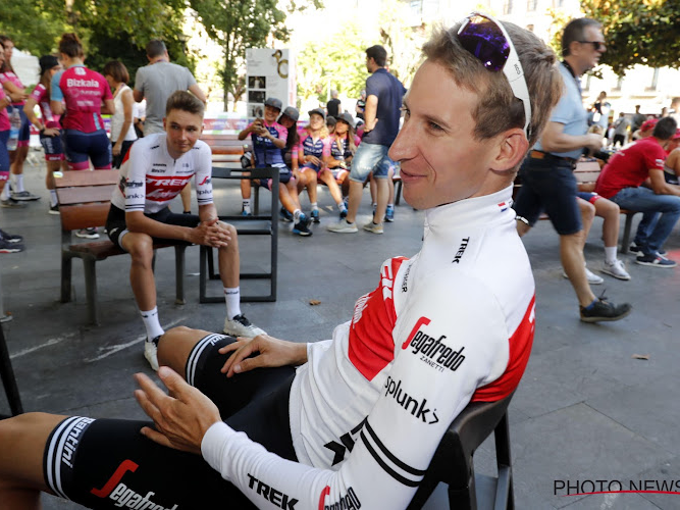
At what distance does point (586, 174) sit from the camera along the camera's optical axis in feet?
23.4

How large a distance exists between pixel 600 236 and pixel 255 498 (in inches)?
290

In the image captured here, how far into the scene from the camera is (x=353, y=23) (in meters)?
46.3

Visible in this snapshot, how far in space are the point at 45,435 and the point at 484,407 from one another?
105 centimetres

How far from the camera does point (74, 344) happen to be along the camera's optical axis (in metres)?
3.64

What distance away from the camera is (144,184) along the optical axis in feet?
12.3

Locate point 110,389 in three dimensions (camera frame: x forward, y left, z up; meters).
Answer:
(3.11, 1.28, -0.75)

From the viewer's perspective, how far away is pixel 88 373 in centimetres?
326

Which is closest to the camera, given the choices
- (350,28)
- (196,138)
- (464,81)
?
(464,81)

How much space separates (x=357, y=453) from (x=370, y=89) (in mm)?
6146

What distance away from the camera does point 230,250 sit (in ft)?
13.1

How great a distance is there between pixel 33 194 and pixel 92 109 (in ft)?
10.5

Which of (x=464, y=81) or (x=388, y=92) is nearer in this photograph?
(x=464, y=81)

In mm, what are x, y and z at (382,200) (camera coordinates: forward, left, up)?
(7185, -546, 699)

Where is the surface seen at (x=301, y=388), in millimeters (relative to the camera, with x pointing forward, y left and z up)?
(1468, 102, -349)

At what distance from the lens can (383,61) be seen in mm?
6888

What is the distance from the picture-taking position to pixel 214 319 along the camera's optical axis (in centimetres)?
420

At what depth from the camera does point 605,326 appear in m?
4.38

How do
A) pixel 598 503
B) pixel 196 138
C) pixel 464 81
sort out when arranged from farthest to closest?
1. pixel 196 138
2. pixel 598 503
3. pixel 464 81

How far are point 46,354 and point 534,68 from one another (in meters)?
3.35

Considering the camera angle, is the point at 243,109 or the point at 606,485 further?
the point at 243,109

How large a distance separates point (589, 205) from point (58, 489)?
17.2 feet
